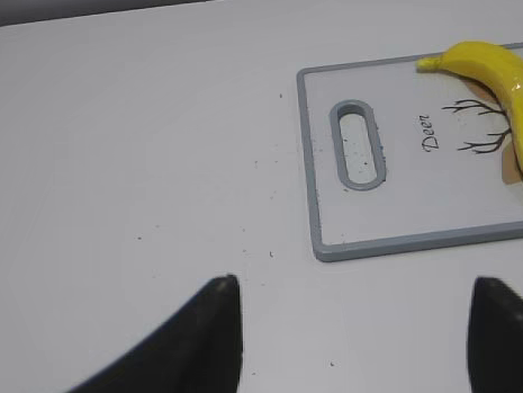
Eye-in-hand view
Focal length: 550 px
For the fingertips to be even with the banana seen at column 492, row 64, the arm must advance 0.407m.
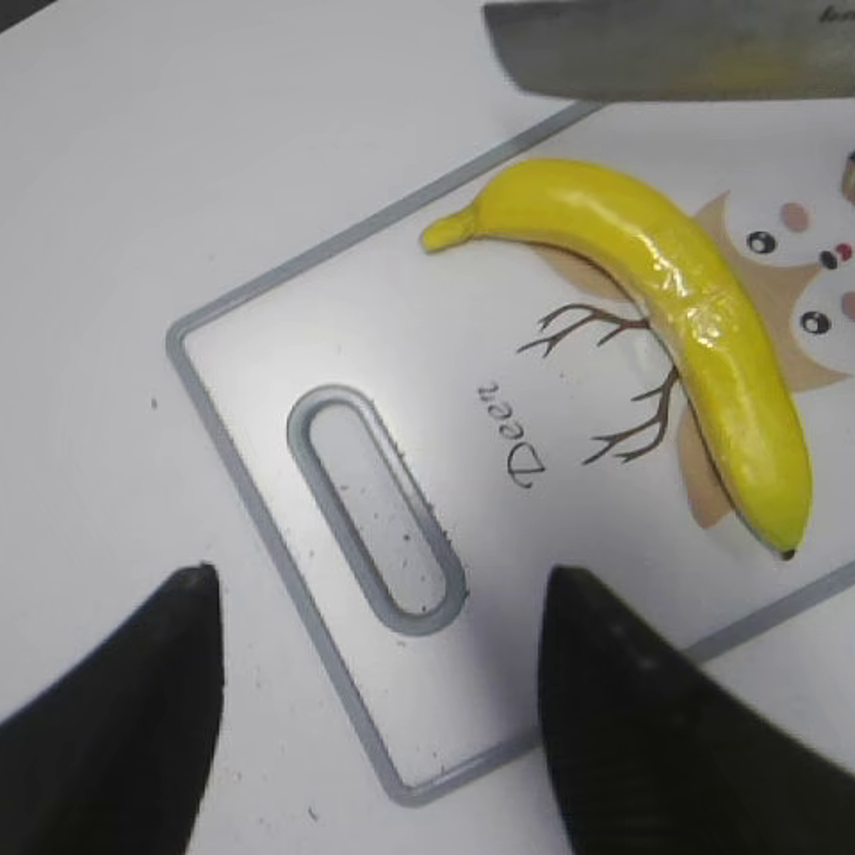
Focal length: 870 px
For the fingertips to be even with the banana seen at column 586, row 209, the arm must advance 0.237m.
